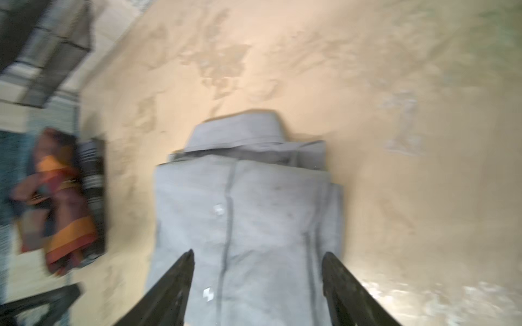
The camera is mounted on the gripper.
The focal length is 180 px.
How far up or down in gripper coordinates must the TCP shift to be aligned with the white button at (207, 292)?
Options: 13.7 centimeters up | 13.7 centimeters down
13.7 centimeters down

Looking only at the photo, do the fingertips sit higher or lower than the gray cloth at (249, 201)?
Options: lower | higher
lower

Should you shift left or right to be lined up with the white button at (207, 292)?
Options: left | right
left

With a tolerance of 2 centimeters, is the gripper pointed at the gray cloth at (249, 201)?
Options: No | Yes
No

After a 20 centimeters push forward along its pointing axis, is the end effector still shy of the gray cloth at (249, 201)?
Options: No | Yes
No

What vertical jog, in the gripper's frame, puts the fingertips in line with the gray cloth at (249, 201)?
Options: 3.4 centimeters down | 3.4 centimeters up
3.4 centimeters down

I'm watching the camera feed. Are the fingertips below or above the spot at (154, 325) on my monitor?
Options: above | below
above

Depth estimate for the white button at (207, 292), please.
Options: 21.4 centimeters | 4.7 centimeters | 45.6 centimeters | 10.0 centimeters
21.4 centimeters

